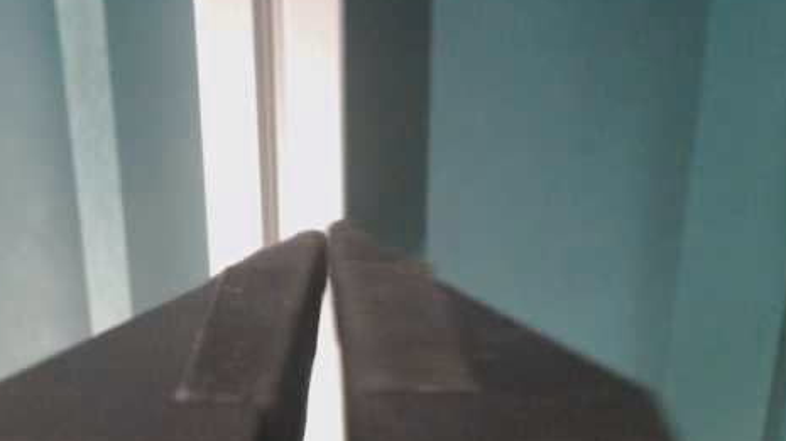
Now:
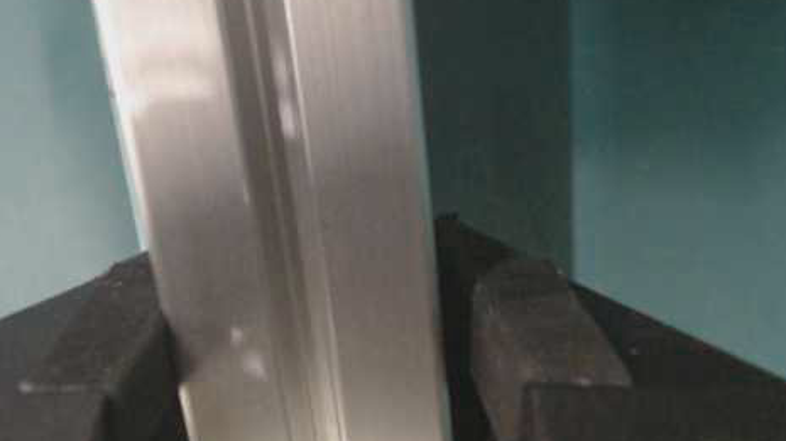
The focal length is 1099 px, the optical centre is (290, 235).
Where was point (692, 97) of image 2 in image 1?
[410, 12]
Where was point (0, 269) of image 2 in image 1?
out of view
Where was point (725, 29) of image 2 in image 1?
out of view
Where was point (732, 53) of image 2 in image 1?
out of view
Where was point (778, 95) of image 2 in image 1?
[464, 16]
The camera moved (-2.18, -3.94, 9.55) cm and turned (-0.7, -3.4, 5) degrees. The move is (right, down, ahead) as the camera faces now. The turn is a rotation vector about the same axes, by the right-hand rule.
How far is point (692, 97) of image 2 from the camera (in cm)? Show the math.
In image 1: (410, 12)
Lens distortion: small
Corrected for the turn = (410, 12) rotated by (0.7, 3.4, -5) degrees = (456, -16)
Parallax in x = 456 - 692 = -236 px
Pixels from centre = 456 - 290 = 166 px
Depth = (focal length * move right - pixels from centre * move ahead) / parallax = (1099 * (-2.18) - 166 * 9.55) / (-236) = (-2395.82 - 1585.3) / (-236) = -3981.12 / (-236) = 16.9 cm
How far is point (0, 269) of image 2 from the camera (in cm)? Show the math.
In image 1: out of view, so can't triangulate
Estimated depth ≈ 18.9 cm
